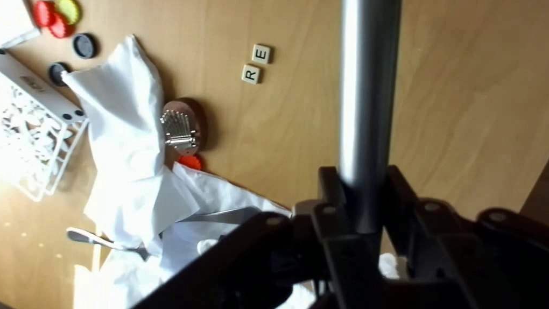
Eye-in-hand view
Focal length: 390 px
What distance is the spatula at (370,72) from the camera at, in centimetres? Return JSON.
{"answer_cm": 13.0}
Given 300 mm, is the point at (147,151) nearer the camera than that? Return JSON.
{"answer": false}
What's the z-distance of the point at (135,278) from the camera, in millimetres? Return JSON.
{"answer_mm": 601}
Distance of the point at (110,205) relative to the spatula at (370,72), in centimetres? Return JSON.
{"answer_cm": 51.0}
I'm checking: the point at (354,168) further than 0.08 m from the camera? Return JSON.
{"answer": true}
